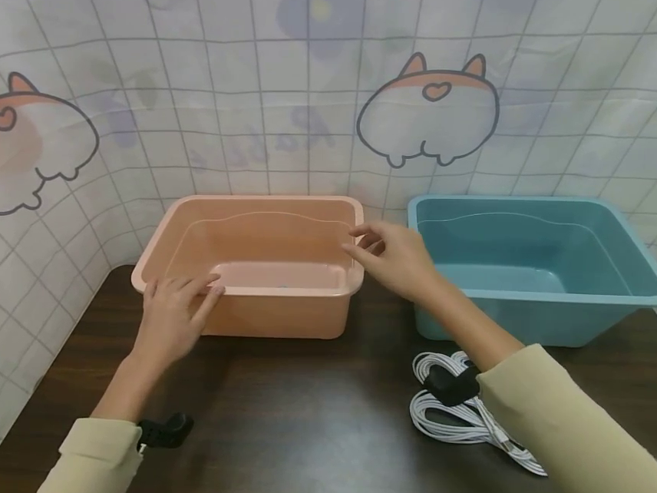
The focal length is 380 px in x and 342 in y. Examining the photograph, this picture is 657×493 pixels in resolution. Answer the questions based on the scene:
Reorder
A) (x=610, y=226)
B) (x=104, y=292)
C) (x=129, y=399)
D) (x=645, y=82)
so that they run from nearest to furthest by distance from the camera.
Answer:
1. (x=129, y=399)
2. (x=645, y=82)
3. (x=610, y=226)
4. (x=104, y=292)

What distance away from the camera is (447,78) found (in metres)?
0.51

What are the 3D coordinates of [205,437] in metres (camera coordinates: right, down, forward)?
(-0.169, 0.291, 0.517)

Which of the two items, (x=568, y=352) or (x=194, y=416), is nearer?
(x=194, y=416)

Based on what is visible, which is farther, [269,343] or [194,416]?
[269,343]

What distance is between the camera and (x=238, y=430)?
0.53 meters

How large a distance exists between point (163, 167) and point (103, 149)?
92mm

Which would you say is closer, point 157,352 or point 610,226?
point 157,352

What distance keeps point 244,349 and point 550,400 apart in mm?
466

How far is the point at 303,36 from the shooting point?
49.8 centimetres

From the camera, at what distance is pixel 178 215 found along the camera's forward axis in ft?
2.06

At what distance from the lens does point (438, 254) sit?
83.7 cm

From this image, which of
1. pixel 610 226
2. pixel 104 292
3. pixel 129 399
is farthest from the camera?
pixel 104 292

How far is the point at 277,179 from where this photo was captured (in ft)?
2.17

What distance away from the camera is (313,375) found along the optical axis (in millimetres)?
585

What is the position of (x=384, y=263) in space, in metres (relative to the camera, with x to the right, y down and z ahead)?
(0.059, 0.020, 0.406)

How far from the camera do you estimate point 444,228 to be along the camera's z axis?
0.79 metres

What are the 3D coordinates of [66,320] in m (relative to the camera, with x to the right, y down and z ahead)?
(-0.453, 0.141, 0.655)

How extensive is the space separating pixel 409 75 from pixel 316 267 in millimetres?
400

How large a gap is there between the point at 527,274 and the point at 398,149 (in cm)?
39.4

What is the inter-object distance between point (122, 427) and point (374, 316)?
1.450ft

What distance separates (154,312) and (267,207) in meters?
0.28

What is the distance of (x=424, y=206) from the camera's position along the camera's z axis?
66.7cm
